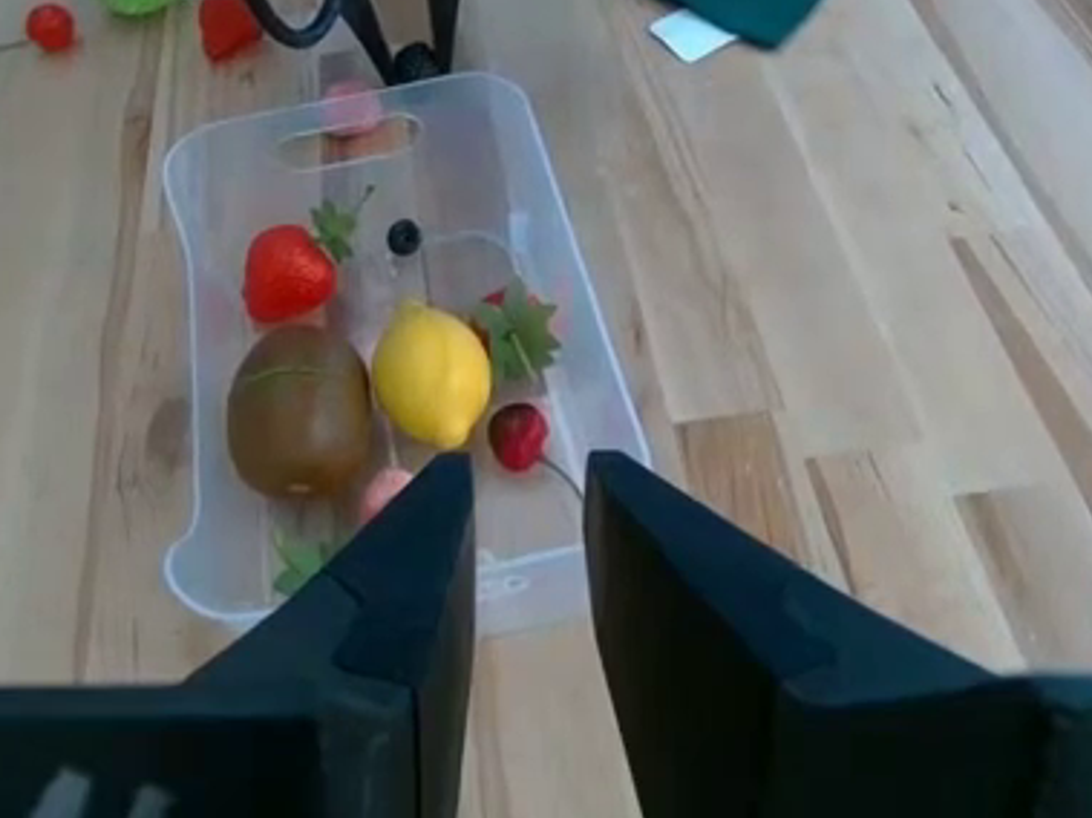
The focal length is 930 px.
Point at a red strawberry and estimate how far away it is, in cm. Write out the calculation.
Position in the image: (283, 269)
Edge pixels: (297, 226), (330, 293)
Apparent size = sqrt((330 - 297)**2 + (293 - 226)**2) = 75 px
True size ~ 3.1 cm
Depth = focal length * true size / apparent size = 930 * 3.1 / 75 = 38.4 cm
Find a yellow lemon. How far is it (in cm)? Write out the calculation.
Position in the image: (433, 372)
Edge pixels: (375, 348), (488, 405)
Apparent size = sqrt((488 - 375)**2 + (405 - 348)**2) = 127 px
True size ~ 4.6 cm
Depth = focal length * true size / apparent size = 930 * 4.6 / 127 = 33.7 cm
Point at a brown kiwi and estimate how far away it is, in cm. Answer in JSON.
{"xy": [298, 413], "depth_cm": 32.6}
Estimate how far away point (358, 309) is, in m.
0.41
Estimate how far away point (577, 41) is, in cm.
50.1
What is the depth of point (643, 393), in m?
0.37
